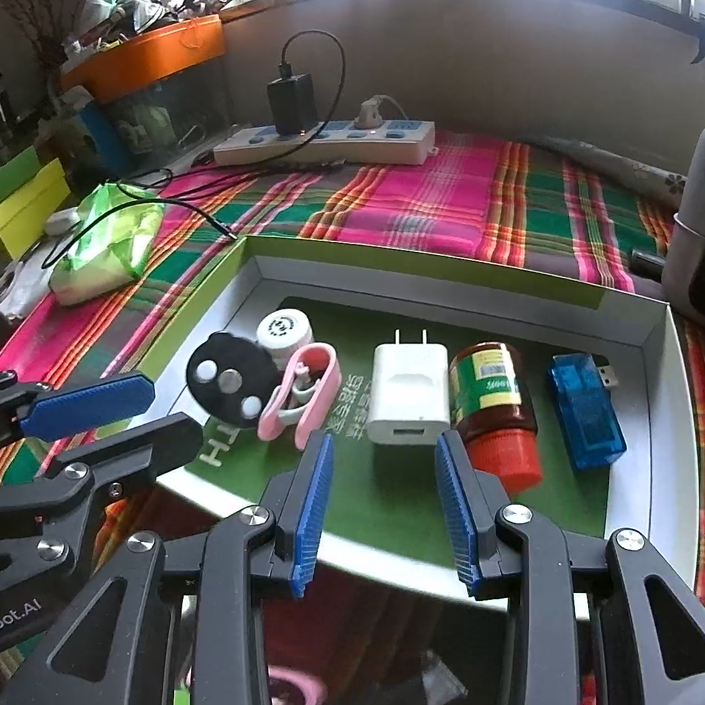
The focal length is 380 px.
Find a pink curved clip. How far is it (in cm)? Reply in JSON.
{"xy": [312, 359], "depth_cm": 17.6}
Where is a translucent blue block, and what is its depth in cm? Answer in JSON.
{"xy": [592, 435], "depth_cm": 13.6}
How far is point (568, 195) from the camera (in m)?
0.295
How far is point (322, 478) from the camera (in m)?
0.099
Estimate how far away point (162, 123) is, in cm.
42.3
